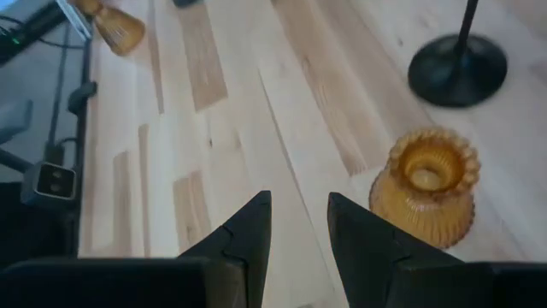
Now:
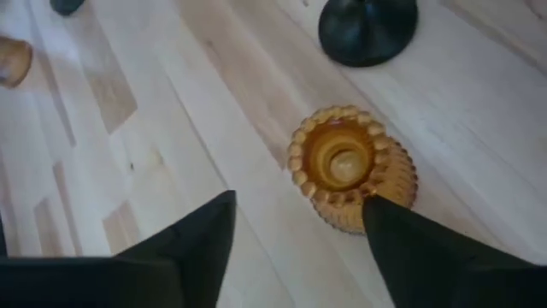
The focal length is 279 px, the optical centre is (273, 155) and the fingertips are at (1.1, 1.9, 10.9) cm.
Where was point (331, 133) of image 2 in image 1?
[424, 149]
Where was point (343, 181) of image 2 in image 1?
[420, 187]
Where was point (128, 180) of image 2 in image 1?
[205, 153]
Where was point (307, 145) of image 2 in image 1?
[405, 152]
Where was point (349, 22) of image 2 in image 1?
[442, 68]
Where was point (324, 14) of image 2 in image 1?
[418, 57]
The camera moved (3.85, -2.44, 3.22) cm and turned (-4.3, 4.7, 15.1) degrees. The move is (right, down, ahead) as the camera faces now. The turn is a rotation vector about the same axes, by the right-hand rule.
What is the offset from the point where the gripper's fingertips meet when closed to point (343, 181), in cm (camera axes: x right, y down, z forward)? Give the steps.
In image 1: (420, 187)
Lens distortion: small
With the camera's turn undone = (420, 187) rotated by (4.3, -4.7, -15.1) degrees = (392, 130)
Shift in y = 130 - 181 = -51 px
Pixels from centre = 130 - 155 = -25 px
Depth = (focal length * move down - pixels from centre * move ahead) / shift = (279 * (-2.44) - (-25) * 3.22) / (-51) = (-680.76 - (-80.5)) / (-51) = -600.26 / (-51) = 11.8 cm
Right of the camera = (x - centre x) * depth / focal length = (343 - 273) * 11.8 / 279 = 3.0 cm
Down from the camera = (y - centre y) * depth / focal length = (181 - 155) * 11.8 / 279 = 1.1 cm
From the fingertips = (right, down, depth) - fingertips = (3.0, 1.1, 11.8) - (1.1, 1.9, 10.9) = (1.9, -0.8, 0.9) cm
Would the fingertips close on that exact spot? maybe
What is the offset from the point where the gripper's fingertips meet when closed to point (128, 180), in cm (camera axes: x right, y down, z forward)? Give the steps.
In image 1: (205, 153)
Lens distortion: small
With the camera's turn undone = (205, 153) rotated by (4.3, -4.7, -15.1) degrees = (179, 153)
Shift in x = 179 - 128 = 51 px
Pixels from centre = 179 - 273 = -94 px
Depth = (focal length * move right - pixels from centre * move ahead) / shift = (279 * 3.85 - (-94) * 3.22) / 51 = (1074.15 - (-302.68)) / 51 = 1376.83 / 51 = 27.0 cm
Right of the camera = (x - centre x) * depth / focal length = (128 - 273) * 27.0 / 279 = -14.0 cm
Down from the camera = (y - centre y) * depth / focal length = (180 - 155) * 27.0 / 279 = 2.4 cm
From the fingertips = (right, down, depth) - fingertips = (-14.0, 2.4, 27.0) - (1.1, 1.9, 10.9) = (-15.1, 0.5, 16.1) cm
Would the fingertips close on that exact spot? no
